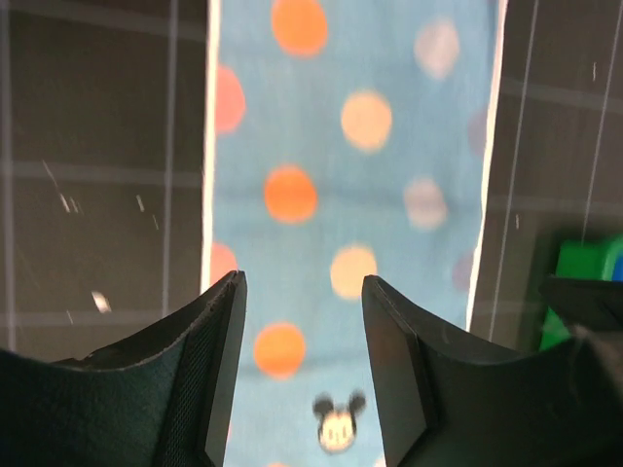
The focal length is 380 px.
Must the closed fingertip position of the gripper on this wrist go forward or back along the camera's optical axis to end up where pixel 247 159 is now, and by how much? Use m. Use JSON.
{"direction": "forward", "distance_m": 0.150}

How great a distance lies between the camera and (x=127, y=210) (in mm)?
281

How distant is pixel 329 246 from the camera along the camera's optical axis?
1.078 ft

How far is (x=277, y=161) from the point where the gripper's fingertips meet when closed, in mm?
177

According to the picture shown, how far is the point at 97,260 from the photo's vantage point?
28.1 centimetres

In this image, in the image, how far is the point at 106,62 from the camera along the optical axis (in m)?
0.26

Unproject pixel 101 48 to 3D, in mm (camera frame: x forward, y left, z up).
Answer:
(261, 145, 129)

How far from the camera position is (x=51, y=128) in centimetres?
26.0

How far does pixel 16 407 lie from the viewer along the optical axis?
37 millimetres

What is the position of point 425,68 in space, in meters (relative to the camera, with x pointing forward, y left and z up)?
(0.330, -0.098, 0.145)

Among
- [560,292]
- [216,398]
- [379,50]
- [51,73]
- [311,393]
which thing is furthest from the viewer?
[311,393]

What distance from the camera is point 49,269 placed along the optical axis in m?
0.27

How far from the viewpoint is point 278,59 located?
29.5 cm

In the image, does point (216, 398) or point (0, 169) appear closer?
point (216, 398)

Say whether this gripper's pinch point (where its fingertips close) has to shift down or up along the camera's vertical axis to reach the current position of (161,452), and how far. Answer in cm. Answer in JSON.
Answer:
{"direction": "down", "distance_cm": 2.2}

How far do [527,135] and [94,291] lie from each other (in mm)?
406

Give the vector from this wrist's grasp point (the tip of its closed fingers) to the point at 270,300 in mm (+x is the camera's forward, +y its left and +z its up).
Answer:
(171, 32, -36)

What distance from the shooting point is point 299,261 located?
0.32 meters

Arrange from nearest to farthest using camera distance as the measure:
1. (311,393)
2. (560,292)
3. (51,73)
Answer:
1. (560,292)
2. (51,73)
3. (311,393)

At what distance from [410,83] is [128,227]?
0.847ft

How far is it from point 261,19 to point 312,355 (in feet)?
0.91

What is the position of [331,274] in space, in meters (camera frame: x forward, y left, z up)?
(0.333, -0.016, -0.034)

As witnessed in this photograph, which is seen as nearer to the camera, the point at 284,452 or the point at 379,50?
the point at 379,50

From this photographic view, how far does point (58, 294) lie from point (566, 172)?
47.3cm

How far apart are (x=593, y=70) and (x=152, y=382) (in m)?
0.48

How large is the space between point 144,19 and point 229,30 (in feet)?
0.19
